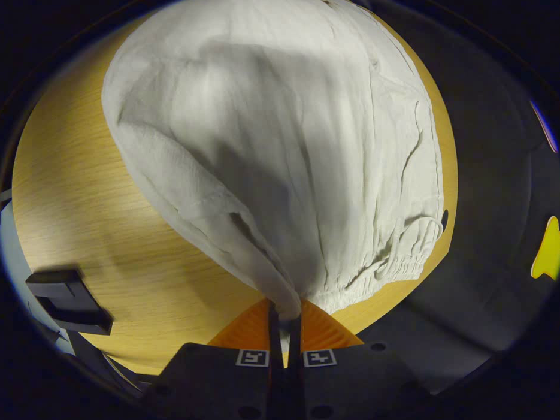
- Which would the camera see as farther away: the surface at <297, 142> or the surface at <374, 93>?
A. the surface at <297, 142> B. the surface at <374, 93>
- B. the surface at <374, 93>
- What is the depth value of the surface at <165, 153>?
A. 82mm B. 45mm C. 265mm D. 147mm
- A. 82mm
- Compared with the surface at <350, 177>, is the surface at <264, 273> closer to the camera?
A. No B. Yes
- B. Yes
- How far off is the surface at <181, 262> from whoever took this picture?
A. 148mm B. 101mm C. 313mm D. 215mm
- B. 101mm
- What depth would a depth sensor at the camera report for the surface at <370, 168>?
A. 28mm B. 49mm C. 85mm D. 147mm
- D. 147mm
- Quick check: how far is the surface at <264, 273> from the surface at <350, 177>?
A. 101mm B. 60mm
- A. 101mm
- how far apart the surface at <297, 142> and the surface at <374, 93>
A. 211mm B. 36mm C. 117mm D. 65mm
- C. 117mm
